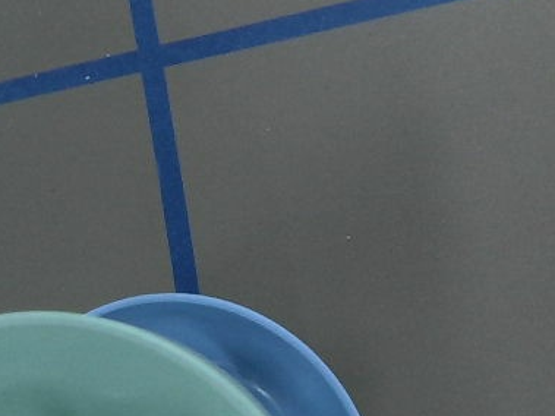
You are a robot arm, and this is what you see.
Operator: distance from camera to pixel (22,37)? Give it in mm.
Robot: 297 millimeters
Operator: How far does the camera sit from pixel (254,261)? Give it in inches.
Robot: 10.7 inches
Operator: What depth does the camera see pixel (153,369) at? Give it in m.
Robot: 0.184 meters
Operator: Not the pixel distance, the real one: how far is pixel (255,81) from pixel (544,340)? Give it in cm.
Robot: 15.2 centimeters
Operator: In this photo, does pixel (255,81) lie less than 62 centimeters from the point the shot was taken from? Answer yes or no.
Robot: Yes
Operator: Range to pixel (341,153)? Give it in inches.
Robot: 10.7 inches
